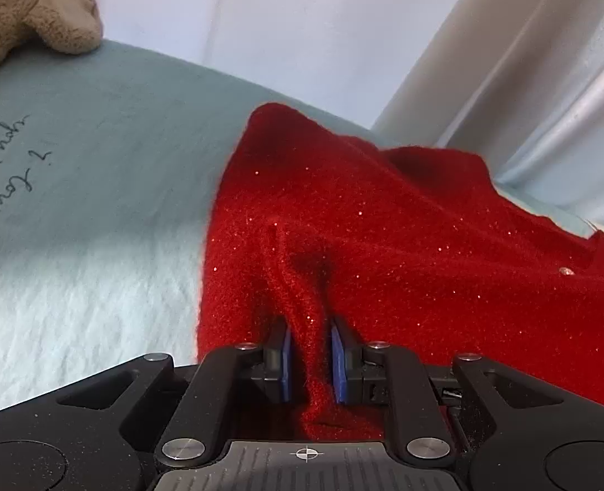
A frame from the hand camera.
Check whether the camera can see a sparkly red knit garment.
Yes.

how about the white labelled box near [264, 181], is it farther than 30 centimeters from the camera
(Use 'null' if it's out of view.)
null

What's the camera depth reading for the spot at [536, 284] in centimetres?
19.2 centimeters.

